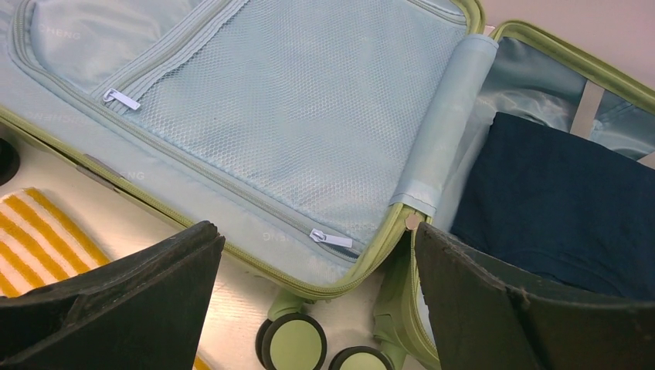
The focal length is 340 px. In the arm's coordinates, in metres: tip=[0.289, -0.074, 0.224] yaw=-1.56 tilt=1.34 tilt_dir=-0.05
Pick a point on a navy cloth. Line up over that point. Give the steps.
Navy cloth: at (555, 211)
Going straight down, the gripper lands at: (283, 272)
Gap right in the image ≈ 0.329 m
Gap up in the image ≈ 0.102 m
Image right, in the arm's axes = (cos(yaw), sin(yaw)) = (cos(-1.56), sin(-1.56)) = (0.011, -1.000)
Image up, in the arm's axes = (-sin(yaw), cos(yaw)) = (1.000, 0.011)
Move = gap right · image right + gap up · image up = 0.329 · (0.011, -1.000) + 0.102 · (1.000, 0.011) = (0.106, -0.328) m
Goal = tip + move = (0.289, -0.074) + (0.106, -0.328) = (0.395, -0.402) m
Distance to move = √(0.106² + (-0.328)²) = 0.345 m
Lined up before the move (within 0.02 m)? 0.345 ≥ 0.02, so no
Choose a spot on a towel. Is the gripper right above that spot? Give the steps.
Towel: at (49, 250)
Going straight down, the gripper lands at: (283, 272)
Gap right in the image ≈ -0.195 m
Gap up in the image ≈ 0.023 m
Image right, in the arm's axes = (cos(yaw), sin(yaw)) = (cos(-1.56), sin(-1.56)) = (0.011, -1.000)
Image up, in the arm's axes = (-sin(yaw), cos(yaw)) = (1.000, 0.011)
Move = gap right · image right + gap up · image up = -0.195 · (0.011, -1.000) + 0.023 · (1.000, 0.011) = (0.021, 0.195) m
Goal = tip + move = (0.289, -0.074) + (0.021, 0.195) = (0.310, 0.121) m
Distance to move = √(0.021² + 0.195²) = 0.196 m
Lined up (within 0.02 m)? 0.196 ≥ 0.02, so no
